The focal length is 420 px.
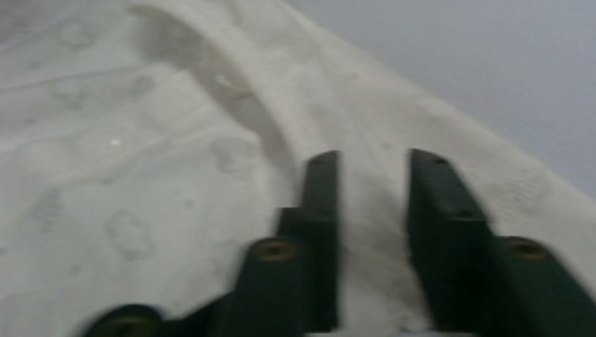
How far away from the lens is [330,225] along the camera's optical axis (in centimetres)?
7.7

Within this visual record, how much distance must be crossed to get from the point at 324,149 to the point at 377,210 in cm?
2.9

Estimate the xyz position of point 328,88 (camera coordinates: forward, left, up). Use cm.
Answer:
(16.3, -1.2, 3.2)

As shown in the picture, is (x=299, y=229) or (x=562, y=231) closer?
(x=299, y=229)

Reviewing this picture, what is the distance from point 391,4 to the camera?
0.661 ft

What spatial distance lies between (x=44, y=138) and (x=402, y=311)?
0.485ft

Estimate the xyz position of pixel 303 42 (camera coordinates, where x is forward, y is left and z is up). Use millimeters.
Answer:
(169, -3, 52)

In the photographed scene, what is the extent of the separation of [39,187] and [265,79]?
0.092 metres

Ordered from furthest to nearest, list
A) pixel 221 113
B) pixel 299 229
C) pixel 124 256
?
1. pixel 221 113
2. pixel 124 256
3. pixel 299 229

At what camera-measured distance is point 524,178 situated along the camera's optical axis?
0.427 ft

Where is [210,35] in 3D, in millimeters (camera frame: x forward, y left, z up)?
(164, 34, 52)

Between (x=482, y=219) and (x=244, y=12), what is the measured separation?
13.2cm

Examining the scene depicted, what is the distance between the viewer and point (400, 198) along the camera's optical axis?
13.1 centimetres

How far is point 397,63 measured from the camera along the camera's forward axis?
18.2cm

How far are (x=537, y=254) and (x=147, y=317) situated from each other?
2.47 inches

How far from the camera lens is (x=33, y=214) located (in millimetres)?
154

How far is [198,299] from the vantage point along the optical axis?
0.126m

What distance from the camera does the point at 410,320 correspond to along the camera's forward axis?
12.5cm

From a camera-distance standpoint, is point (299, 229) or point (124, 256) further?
point (124, 256)

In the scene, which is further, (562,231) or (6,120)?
(6,120)

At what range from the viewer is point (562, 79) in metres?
0.173

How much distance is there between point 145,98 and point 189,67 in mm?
21

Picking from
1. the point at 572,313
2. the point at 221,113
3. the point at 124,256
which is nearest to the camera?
the point at 572,313
